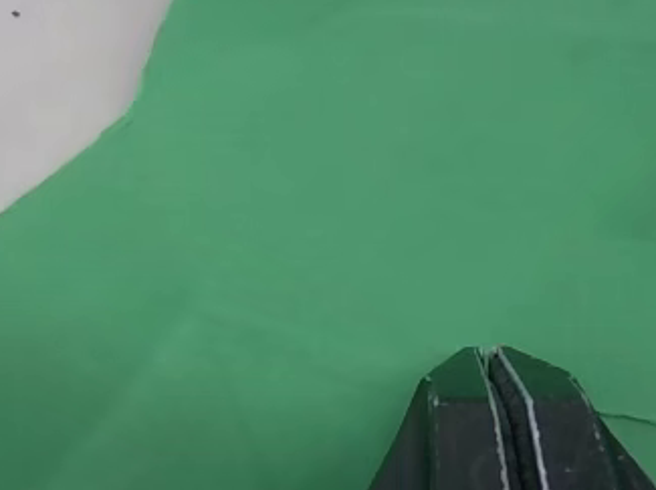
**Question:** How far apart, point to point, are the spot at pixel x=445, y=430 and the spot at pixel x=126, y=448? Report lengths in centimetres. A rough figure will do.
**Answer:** It comes to 5 cm.

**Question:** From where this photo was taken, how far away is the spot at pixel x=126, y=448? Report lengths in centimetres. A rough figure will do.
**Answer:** 10 cm.

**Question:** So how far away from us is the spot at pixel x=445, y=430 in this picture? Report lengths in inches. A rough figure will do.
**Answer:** I'd estimate 3 in.

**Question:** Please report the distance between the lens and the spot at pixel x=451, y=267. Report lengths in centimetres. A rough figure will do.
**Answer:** It's about 12 cm away.

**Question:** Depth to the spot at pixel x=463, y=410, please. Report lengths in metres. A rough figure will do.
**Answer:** Its depth is about 0.07 m.

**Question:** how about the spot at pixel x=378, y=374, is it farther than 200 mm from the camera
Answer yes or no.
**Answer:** no

